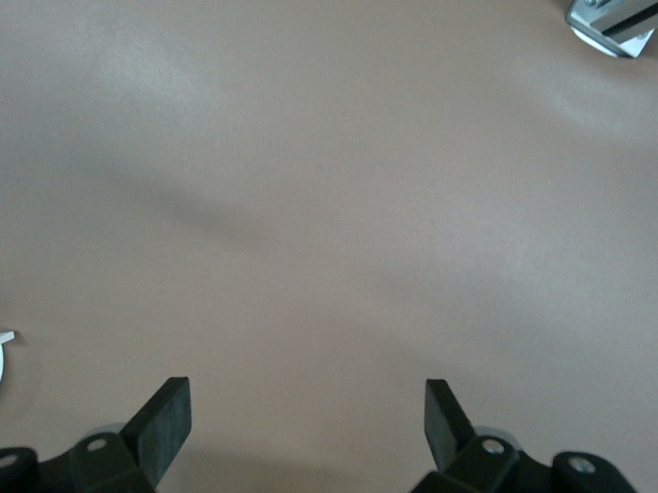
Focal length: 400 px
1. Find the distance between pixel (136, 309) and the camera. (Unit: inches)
16.0
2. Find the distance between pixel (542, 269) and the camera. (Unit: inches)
16.4
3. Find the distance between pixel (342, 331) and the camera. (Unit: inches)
16.5
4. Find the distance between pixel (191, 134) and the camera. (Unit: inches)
15.0
